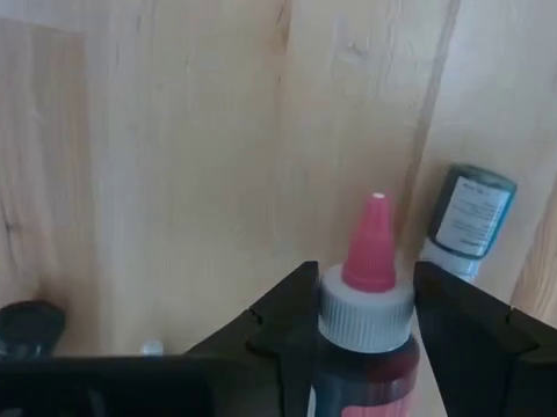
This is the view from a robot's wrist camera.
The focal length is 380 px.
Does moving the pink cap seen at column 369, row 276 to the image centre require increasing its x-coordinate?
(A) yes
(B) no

B

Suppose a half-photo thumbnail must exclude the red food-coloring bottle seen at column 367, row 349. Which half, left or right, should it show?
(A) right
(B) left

B

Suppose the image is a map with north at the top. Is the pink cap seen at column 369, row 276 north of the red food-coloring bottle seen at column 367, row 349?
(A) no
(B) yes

B

